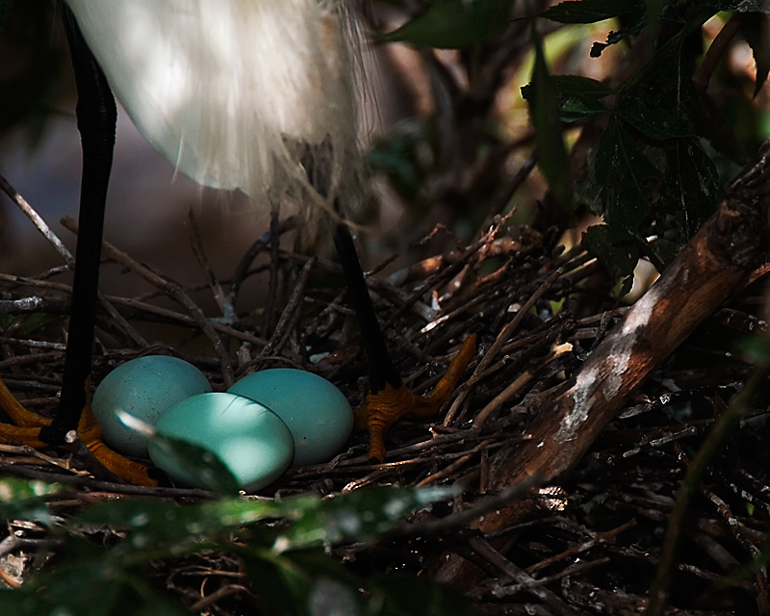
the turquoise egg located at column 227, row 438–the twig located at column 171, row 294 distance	12.0 centimetres.
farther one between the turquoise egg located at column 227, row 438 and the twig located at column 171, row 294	The twig.
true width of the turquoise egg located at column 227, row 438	2.7 centimetres.
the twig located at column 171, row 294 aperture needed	0.6 centimetres.
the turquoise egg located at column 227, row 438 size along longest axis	4.0 centimetres.
